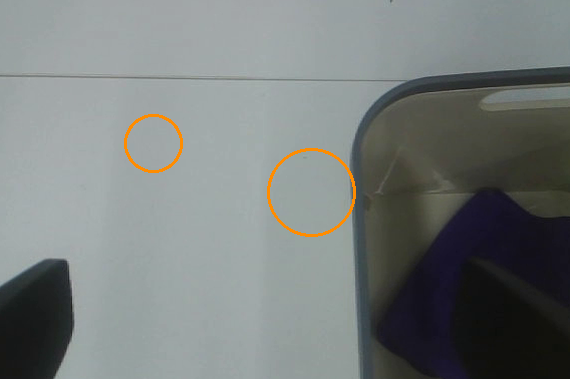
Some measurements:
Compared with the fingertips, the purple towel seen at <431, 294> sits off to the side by 15 centimeters to the right.
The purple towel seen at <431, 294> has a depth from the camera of 43 centimeters.
